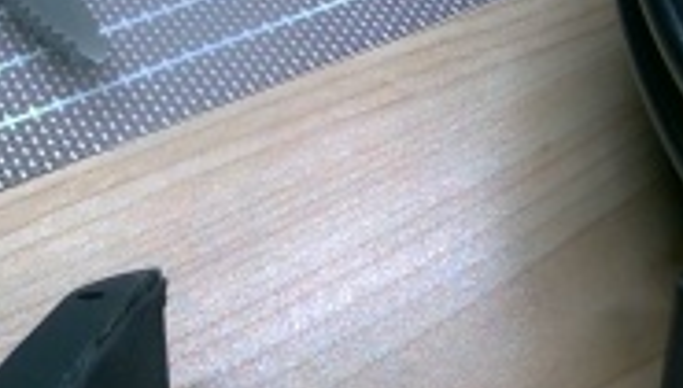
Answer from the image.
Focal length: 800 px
> Find the real distance, not the image one, between the point at (x=352, y=60) and the point at (x=42, y=138).
1: 0.054 metres
2: 0.029 metres
1
> Find the real distance, not the image one, between the point at (x=97, y=123) and the point at (x=337, y=101).
1: 0.011 metres
2: 0.077 metres
3: 0.021 metres
4: 0.040 metres
4
> Find the real distance, not the image one, between the point at (x=393, y=216) and the point at (x=97, y=164).
1: 0.085 metres
2: 0.026 metres
3: 0.154 metres
4: 0.047 metres
4
> i need the depth for the point at (x=97, y=123)
1: 0.066 metres
2: 0.033 metres
3: 0.017 metres
4: 0.132 metres
4
